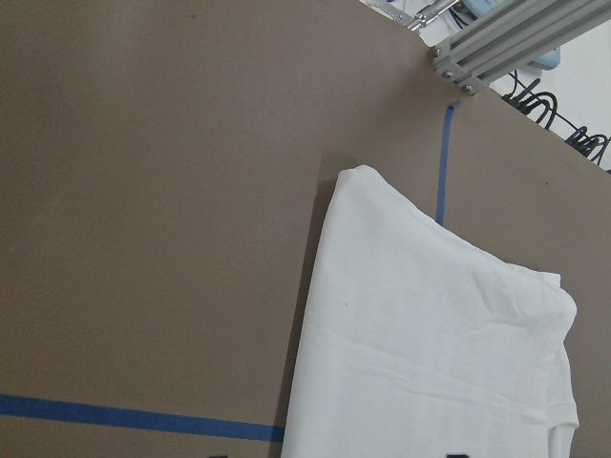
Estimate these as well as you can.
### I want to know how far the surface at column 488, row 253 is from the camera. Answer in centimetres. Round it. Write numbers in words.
forty-seven centimetres

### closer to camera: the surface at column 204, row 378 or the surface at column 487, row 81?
the surface at column 204, row 378

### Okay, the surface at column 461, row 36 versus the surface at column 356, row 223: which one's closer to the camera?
the surface at column 356, row 223

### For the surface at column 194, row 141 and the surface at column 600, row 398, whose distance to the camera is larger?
the surface at column 600, row 398

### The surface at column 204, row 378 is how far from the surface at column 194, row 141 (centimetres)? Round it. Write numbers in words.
sixteen centimetres

